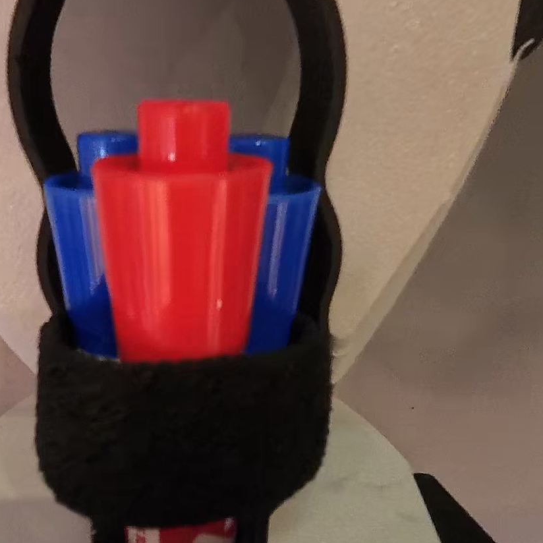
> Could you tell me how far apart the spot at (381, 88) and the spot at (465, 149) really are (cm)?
About 1.5 cm, straight-line.
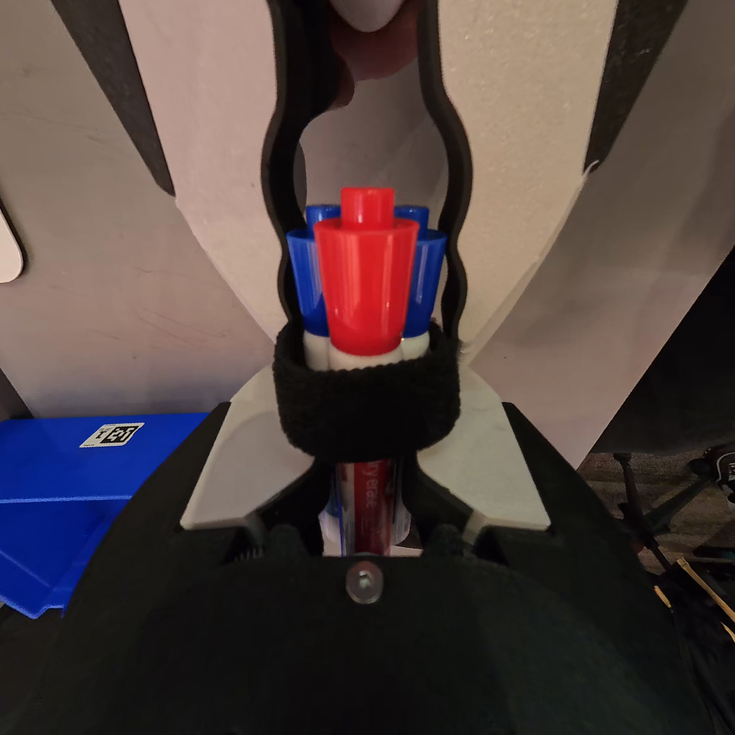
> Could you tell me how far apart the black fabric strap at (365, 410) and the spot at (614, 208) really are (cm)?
About 24.3 cm, straight-line.
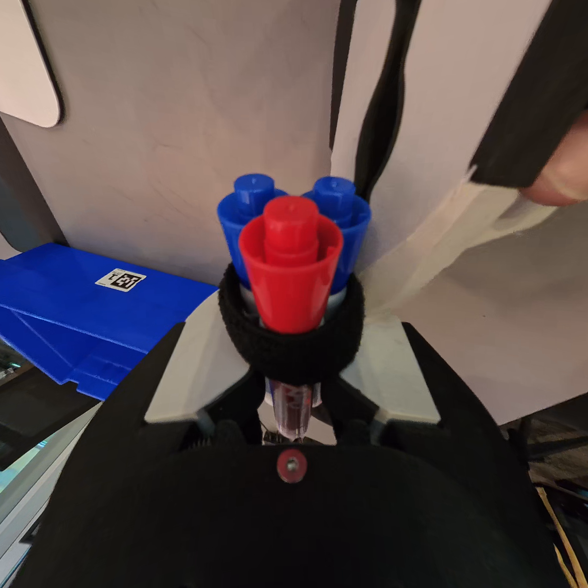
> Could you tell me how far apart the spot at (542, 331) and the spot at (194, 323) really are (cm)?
About 26.3 cm, straight-line.
